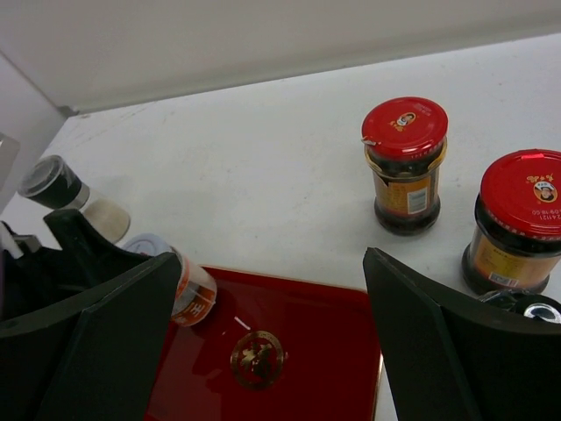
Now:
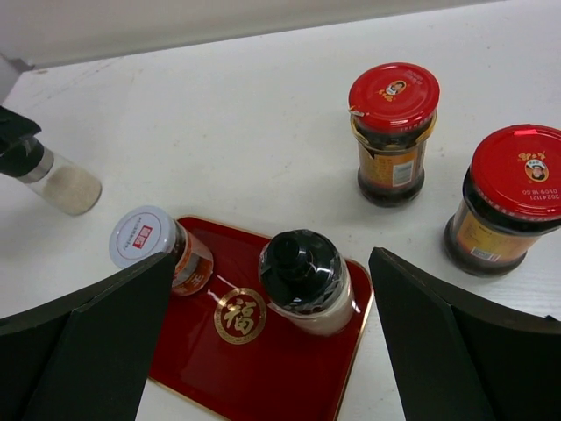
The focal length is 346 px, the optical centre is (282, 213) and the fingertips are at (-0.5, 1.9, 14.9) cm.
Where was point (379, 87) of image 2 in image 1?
[391, 118]
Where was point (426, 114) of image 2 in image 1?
[435, 142]
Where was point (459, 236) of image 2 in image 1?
[476, 261]
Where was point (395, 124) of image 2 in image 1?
[406, 152]
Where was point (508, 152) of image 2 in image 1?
[517, 175]
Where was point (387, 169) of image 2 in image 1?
[401, 197]
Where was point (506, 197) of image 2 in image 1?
[517, 218]
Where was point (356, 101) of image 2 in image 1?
[368, 131]
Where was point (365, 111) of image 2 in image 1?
[378, 141]
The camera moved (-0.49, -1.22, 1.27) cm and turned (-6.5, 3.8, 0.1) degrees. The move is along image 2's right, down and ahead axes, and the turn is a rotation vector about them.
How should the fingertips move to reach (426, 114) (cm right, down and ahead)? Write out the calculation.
Same point in image 1: (435, 142)
Lens distortion: small
With the camera's turn undone = (435, 142) rotated by (6.5, -3.8, -0.1) degrees = (412, 102)
Disparity in x = 412 - 426 = -14 px
Pixels from centre = 412 - 282 = 130 px
Depth = (focal length · move right - pixels from centre · move ahead) / disparity = (346 · (-0.49) - 130 · 1.27) / (-14) = (-169.54 - 165.1) / (-14) = -334.64 / (-14) = 23.9 cm
Right of the camera ≈ 10.1 cm
Down from the camera ≈ -6.9 cm
From the fingertips = (right, down, depth) - fingertips = (10.1, -6.9, 23.9) - (-0.5, 1.9, 14.9) = (10.6, -8.8, 9.0) cm
Between the fingers? no
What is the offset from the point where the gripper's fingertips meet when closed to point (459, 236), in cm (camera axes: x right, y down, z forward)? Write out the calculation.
Same point in image 1: (476, 261)
Lens distortion: small
With the camera's turn undone = (476, 261) rotated by (6.5, -3.8, -0.1) degrees = (445, 220)
Disparity in y = 220 - 236 = -16 px
Pixels from centre = 220 - 213 = 7 px
Depth = (focal length · move down - pixels from centre · move ahead) / disparity = (346 · (-1.22) - 7 · 1.27) / (-16) = (-422.12 - 8.89) / (-16) = -431.01 / (-16) = 26.9 cm
Right of the camera ≈ 14.0 cm
Down from the camera ≈ 1.8 cm
From the fingertips = (right, down, depth) - fingertips = (14.0, 1.8, 26.9) - (-0.5, 1.9, 14.9) = (14.5, -0.1, 12.0) cm
Between the fingers? no
